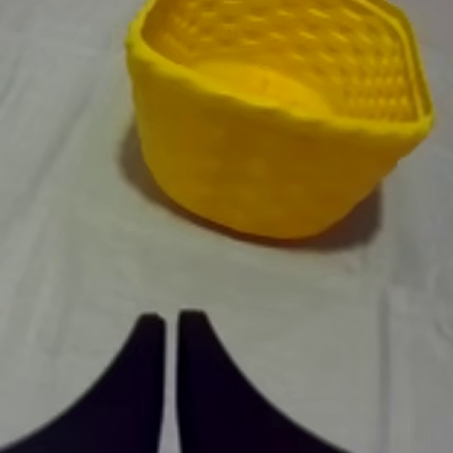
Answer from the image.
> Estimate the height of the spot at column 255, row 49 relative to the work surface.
It's 0.9 inches up.
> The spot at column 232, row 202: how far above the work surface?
Its height is 1.3 inches.
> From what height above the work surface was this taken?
The camera is at 10.3 inches.
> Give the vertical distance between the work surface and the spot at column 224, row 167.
Its height is 2.3 inches.
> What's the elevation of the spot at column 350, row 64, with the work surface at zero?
It's 1.8 inches up.
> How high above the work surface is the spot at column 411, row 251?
Its height is 0.0 inches.
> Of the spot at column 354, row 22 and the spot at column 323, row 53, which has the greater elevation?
The spot at column 354, row 22 is higher.
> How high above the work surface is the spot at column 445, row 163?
Its height is 0.0 inches.
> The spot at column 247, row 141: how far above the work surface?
Its height is 3.3 inches.
